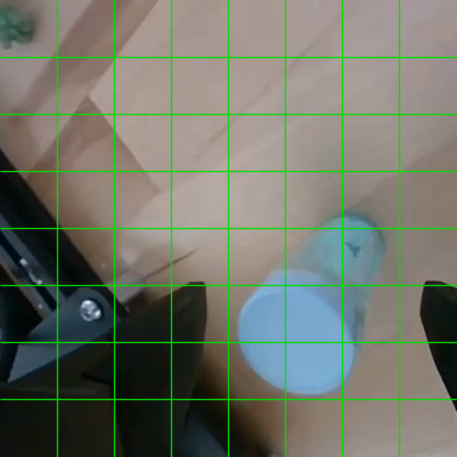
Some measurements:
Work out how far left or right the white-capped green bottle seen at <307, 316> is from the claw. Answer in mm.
3 millimetres to the left
